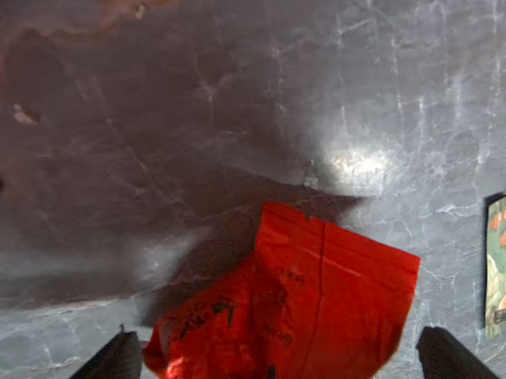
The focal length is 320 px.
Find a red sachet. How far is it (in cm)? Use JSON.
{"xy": [266, 349], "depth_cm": 8.2}
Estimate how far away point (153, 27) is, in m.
0.08
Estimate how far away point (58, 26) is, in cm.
7.6
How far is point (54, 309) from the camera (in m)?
0.11
